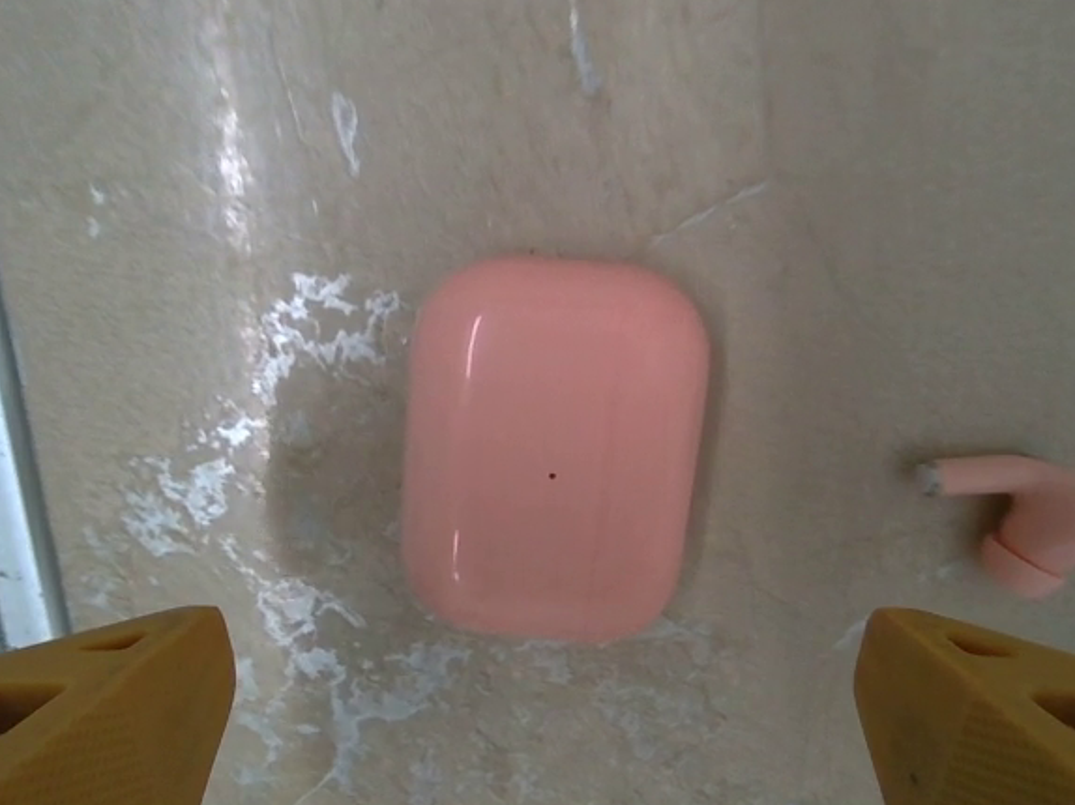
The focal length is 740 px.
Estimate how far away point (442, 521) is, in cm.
11.0
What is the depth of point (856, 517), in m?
0.130
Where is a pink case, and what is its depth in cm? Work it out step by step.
Pixel: (557, 371)
Edge pixels: (538, 635), (567, 260)
Size in the image = sqrt((567 - 538)^2 + (635 - 260)^2) = 376 px
Physical size ≈ 5.7 cm
Depth = focal length * physical size / size in the image = 740 * 5.7 / 376 = 11.2 cm
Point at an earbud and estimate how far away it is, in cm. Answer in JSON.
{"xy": [1060, 525], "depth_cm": 11.9}
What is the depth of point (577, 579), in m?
0.112
